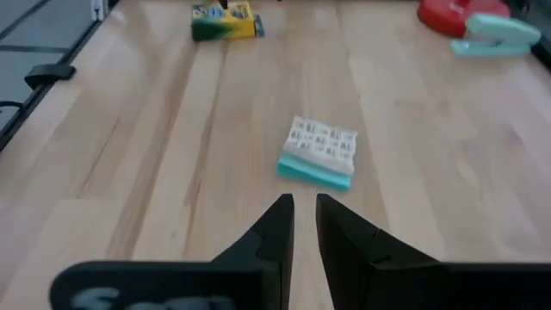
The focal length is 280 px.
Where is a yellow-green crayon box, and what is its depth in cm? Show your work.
Position in the image: (219, 22)
Edges: (192, 21), (255, 18)
Span in pixels = sqrt((255 - 192)^2 + (21 - 18)^2) = 63 px
Actual span: about 9.8 cm
Depth = focal length * actual span / span in pixels = 280 * 9.8 / 63 = 43.6 cm
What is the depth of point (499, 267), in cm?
3.5
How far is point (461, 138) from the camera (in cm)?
33.5
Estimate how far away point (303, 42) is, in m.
0.455
